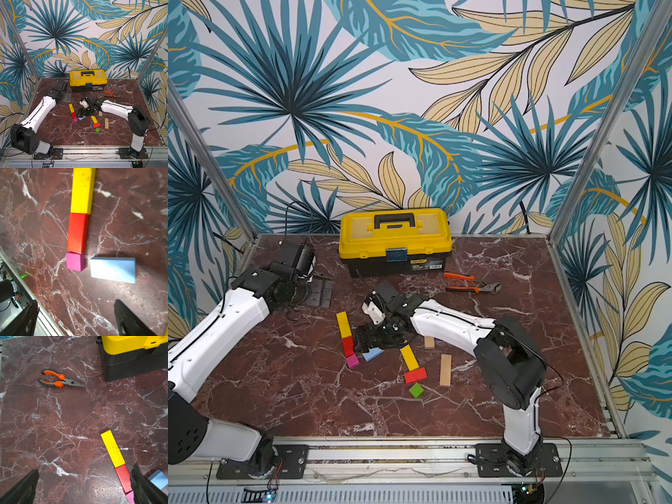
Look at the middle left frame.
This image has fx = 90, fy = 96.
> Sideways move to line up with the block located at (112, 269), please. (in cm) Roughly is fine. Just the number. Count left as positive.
-5
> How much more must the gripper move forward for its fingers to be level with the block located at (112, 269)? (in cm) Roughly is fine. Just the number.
4
